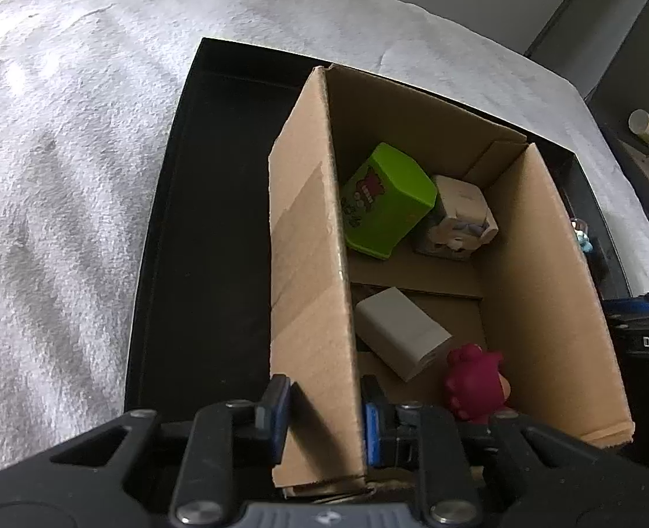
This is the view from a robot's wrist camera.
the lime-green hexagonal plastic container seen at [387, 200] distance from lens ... 237 millimetres
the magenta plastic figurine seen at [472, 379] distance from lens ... 213 millimetres
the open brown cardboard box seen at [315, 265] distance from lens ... 170 millimetres
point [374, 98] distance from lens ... 232 millimetres
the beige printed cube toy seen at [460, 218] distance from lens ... 264 millimetres
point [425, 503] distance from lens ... 58 millimetres
